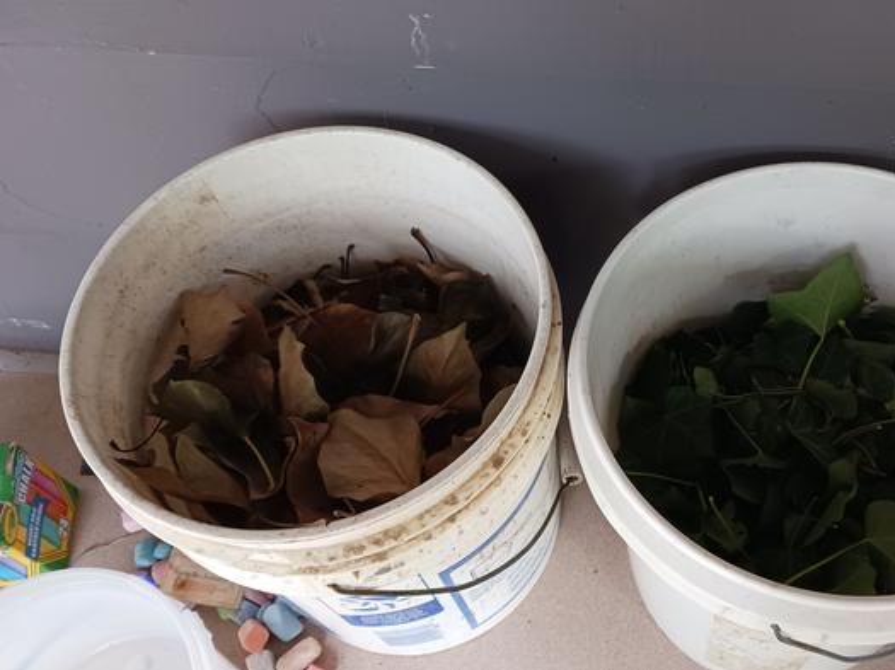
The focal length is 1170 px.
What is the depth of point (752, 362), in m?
0.758
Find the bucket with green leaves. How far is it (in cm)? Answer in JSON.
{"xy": [829, 415], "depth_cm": 74.4}
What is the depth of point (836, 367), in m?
0.752
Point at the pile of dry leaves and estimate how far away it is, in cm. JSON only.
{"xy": [323, 391], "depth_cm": 74.3}
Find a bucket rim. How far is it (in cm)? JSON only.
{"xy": [716, 566], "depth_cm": 61.6}
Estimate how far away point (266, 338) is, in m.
0.759
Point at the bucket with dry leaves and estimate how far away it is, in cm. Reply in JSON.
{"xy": [331, 374], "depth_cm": 75.1}
